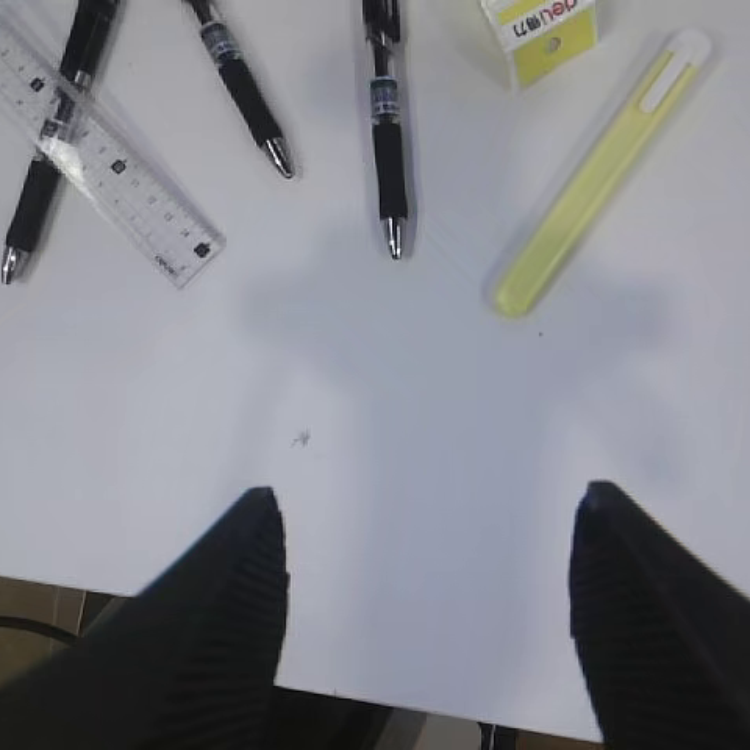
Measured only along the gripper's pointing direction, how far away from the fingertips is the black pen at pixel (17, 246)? Around 221 mm to go.
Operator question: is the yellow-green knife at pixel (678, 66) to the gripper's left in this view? no
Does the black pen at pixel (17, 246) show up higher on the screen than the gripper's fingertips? Yes.
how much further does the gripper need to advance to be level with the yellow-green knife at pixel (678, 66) I'd say 204 mm.
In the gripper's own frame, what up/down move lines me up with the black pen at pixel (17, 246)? Move 24 mm down.
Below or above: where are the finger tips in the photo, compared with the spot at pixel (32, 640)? In the photo, the finger tips are above the spot at pixel (32, 640).
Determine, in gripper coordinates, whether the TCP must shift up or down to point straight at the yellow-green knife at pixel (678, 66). Move the gripper up.
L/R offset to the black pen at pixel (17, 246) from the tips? Should be 168 mm to the left.
